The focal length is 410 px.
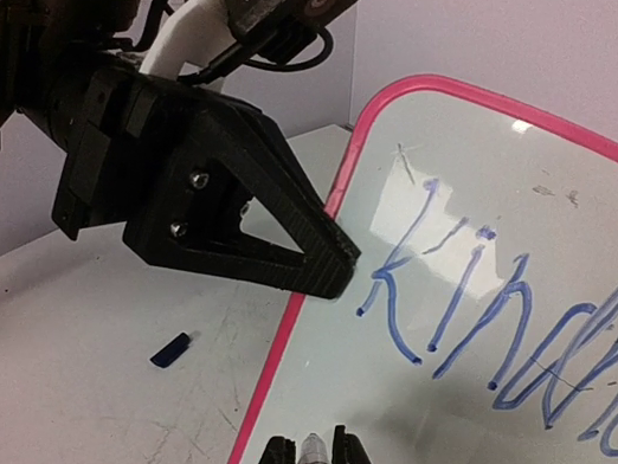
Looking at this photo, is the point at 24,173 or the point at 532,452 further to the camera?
the point at 24,173

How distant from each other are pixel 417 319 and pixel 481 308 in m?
0.023

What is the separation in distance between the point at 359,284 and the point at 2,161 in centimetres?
52.2

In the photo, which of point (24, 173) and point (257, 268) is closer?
point (257, 268)

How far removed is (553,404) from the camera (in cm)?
11.3

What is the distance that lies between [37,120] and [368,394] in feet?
0.695

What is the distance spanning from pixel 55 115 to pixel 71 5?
5.6 centimetres

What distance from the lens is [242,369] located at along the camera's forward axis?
0.353 m

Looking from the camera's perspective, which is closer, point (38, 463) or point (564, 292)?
point (564, 292)

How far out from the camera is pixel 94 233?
19.74 inches

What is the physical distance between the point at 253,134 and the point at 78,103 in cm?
9.0

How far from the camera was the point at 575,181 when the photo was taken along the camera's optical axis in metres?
0.110

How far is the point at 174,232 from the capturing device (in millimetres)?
154

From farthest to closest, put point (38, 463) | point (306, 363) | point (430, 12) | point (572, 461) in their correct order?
point (430, 12) → point (38, 463) → point (306, 363) → point (572, 461)

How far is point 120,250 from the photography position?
47.8 centimetres

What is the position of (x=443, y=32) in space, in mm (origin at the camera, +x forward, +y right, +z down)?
(546, 202, -303)

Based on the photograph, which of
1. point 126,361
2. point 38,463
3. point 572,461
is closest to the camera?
point 572,461

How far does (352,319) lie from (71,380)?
322 millimetres

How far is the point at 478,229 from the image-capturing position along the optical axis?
12.7 cm

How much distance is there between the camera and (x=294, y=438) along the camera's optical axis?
0.166 meters

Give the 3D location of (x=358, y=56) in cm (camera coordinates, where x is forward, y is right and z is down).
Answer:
(71.7, 9.2, -33.1)

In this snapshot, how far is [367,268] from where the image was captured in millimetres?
147

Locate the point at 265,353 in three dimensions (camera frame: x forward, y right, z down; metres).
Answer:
(0.369, -0.041, 0.113)
